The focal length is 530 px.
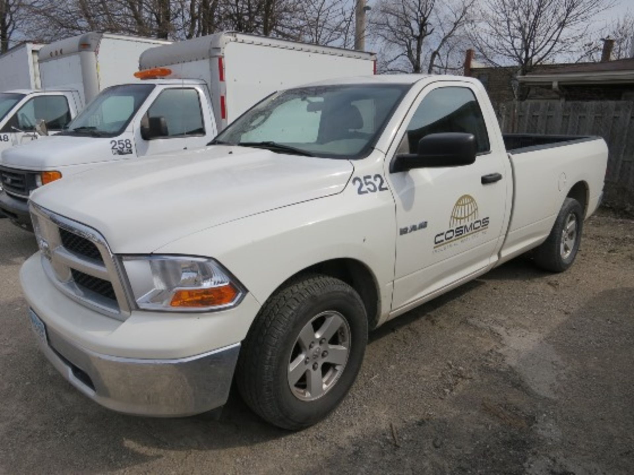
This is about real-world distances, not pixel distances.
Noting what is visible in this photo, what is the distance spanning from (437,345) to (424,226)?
1017 mm

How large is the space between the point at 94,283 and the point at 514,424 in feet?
7.58

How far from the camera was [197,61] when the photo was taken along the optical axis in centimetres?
725

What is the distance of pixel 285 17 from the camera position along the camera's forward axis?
1709 cm

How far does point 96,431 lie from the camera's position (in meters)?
2.81

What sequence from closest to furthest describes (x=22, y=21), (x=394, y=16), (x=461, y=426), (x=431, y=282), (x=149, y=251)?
(x=149, y=251), (x=461, y=426), (x=431, y=282), (x=22, y=21), (x=394, y=16)

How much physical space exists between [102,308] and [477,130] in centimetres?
291

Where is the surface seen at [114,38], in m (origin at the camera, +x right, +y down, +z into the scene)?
(-3.17, -3.12, 8.22)

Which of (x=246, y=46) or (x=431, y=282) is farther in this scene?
(x=246, y=46)

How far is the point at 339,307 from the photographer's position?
9.06 ft

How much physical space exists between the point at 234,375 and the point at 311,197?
3.14 ft

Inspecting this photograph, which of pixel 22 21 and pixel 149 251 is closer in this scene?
pixel 149 251

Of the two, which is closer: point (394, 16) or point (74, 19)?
point (74, 19)

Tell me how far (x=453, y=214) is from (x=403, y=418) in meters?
1.34

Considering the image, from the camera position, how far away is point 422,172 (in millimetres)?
3252

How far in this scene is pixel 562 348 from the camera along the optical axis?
3.76 m

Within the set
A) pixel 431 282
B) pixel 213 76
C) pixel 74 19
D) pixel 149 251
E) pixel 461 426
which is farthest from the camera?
pixel 74 19

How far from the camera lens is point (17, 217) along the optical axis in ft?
18.9

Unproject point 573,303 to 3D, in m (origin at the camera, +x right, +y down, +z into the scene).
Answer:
(2.24, 0.58, 4.59)

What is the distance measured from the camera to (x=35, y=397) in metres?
3.12

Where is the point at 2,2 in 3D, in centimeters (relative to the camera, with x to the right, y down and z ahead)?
(-1646, -1234, 2753)

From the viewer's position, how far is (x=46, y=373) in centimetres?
338

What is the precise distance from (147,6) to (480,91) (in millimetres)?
16002
